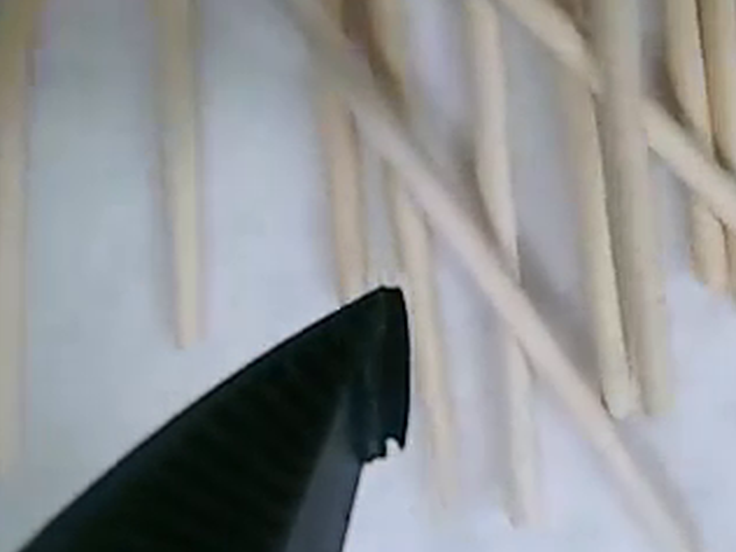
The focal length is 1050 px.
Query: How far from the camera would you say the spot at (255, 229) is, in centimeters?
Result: It's roughly 16.8 cm from the lens.
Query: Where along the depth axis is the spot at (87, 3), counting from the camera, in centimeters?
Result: It's roughly 15.5 cm from the lens.
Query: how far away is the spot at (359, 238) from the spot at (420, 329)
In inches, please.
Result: Roughly 0.7 in in a straight line.
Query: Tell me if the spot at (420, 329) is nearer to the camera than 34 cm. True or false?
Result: true
